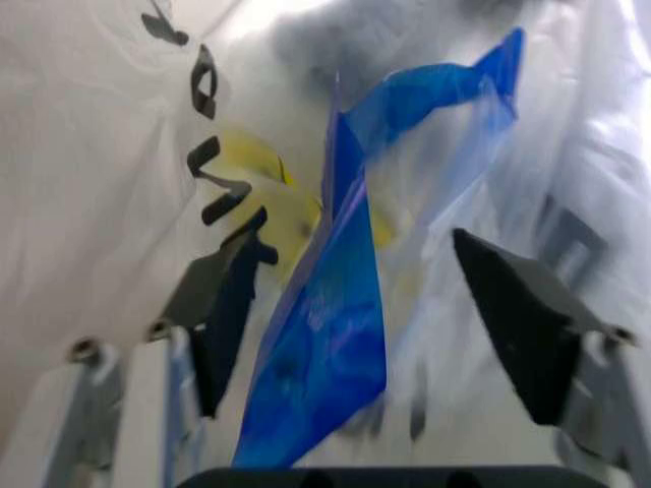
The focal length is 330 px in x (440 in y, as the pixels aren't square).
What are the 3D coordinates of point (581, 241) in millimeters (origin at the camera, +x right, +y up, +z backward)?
(117, 2, -147)

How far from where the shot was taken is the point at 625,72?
14.4 centimetres

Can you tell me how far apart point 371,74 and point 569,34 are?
114 millimetres

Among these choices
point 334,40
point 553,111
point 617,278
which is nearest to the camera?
point 617,278

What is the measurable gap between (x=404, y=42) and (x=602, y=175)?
0.133m

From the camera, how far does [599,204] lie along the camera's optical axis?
0.144m

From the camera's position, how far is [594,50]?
15.5 centimetres

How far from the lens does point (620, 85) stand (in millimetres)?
144

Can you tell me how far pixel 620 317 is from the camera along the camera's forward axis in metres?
0.132

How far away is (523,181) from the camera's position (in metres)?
0.175

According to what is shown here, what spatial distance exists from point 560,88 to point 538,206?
4.6cm

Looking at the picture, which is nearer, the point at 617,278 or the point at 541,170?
the point at 617,278

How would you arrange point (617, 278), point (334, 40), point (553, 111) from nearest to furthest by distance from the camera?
point (617, 278) → point (553, 111) → point (334, 40)

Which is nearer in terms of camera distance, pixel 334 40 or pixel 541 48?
pixel 541 48

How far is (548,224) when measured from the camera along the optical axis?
161mm

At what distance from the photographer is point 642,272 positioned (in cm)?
12.9

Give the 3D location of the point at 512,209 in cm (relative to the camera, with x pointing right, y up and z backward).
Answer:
(10.4, 1.5, -17.9)

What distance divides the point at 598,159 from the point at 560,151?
17 mm

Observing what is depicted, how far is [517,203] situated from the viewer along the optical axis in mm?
176

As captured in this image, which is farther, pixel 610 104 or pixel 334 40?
pixel 334 40

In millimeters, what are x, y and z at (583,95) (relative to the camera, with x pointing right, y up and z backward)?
(126, 55, -156)

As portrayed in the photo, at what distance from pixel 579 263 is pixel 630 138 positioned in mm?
44

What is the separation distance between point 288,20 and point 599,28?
0.180 m
